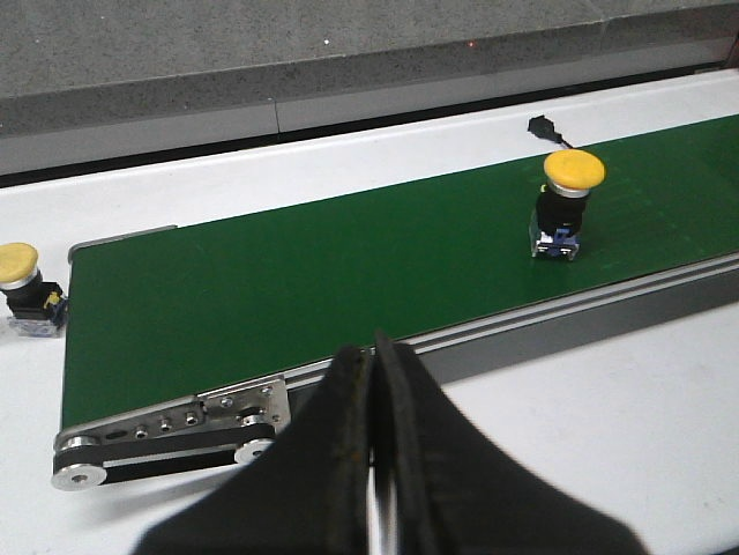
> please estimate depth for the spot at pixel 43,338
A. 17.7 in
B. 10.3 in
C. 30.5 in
A. 17.7 in
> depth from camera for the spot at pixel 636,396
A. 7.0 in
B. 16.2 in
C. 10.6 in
B. 16.2 in
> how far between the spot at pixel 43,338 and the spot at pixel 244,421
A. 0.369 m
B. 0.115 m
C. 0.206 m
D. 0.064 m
C. 0.206 m
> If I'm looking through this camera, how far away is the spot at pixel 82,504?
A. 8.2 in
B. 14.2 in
B. 14.2 in
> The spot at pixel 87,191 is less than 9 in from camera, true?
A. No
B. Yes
A. No
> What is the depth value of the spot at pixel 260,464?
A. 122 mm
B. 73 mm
B. 73 mm
